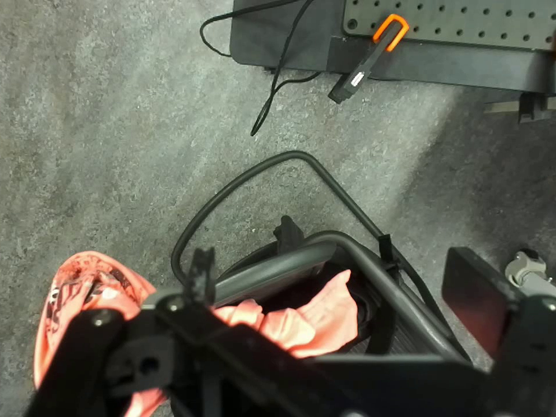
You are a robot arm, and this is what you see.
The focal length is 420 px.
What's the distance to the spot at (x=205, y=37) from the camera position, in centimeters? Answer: About 129.9 centimeters.
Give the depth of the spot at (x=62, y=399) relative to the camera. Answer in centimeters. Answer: About 8.0 centimeters.
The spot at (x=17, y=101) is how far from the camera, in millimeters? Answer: About 1363 millimeters.
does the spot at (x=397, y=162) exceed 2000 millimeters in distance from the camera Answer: No.
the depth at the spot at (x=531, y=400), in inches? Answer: About 3.0 inches.
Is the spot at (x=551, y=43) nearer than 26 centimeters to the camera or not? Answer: No.
